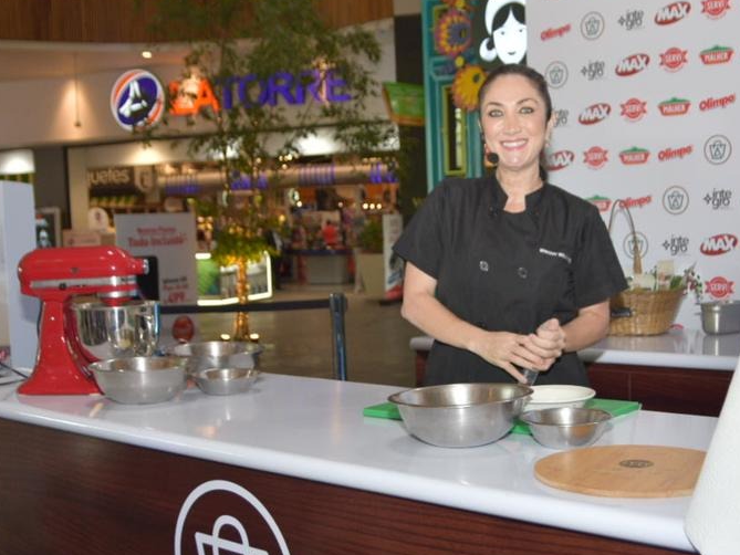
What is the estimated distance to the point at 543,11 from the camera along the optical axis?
515 cm

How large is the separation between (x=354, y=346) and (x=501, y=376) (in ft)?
26.9

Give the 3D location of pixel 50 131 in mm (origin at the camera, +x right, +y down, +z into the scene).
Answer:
(-6077, -2778, 19325)

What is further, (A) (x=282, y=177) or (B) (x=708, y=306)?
(A) (x=282, y=177)

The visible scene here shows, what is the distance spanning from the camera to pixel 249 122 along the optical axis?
442 inches

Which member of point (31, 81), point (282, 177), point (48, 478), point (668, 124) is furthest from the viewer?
point (31, 81)

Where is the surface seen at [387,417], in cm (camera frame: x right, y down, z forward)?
(4, 32, 221)

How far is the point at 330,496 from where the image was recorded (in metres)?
1.86

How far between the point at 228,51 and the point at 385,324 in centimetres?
410

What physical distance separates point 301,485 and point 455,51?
5.90 metres

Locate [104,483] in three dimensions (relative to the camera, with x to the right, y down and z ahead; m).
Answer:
(-0.64, 0.50, 2.38)

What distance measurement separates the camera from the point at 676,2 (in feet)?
15.2

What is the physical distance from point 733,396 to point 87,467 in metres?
1.72

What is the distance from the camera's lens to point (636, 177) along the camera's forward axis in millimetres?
4775

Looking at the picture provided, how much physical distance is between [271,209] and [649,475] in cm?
1018

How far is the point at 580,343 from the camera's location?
99.5 inches

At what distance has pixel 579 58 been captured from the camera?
5.01 m

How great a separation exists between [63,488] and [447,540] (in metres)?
1.25

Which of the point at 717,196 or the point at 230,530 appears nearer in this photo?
the point at 230,530

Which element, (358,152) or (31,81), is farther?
(31,81)

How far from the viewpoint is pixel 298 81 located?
10.8m

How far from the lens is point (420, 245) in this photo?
8.78ft

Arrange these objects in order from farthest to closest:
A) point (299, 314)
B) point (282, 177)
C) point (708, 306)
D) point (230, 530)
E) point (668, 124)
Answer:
point (299, 314)
point (282, 177)
point (668, 124)
point (708, 306)
point (230, 530)
